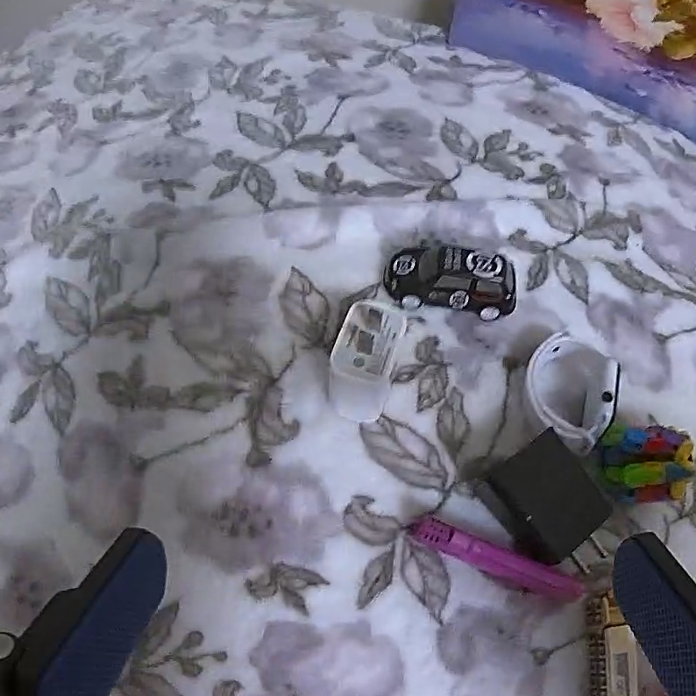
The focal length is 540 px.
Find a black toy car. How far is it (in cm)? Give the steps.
Position in the image: (450, 280)
Edge pixels: (385, 267), (515, 290)
Apparent size = sqrt((515 - 385)^2 + (290 - 267)^2) = 132 px
Real size ≈ 7.1 cm
Distance from the camera = focal length * real size / apparent size = 540 * 7.1 / 132 = 29.0 cm
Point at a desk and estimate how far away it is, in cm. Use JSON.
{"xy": [43, 301], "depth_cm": 27.9}
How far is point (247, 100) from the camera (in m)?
0.374
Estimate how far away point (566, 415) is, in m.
0.269
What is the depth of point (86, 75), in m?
0.395
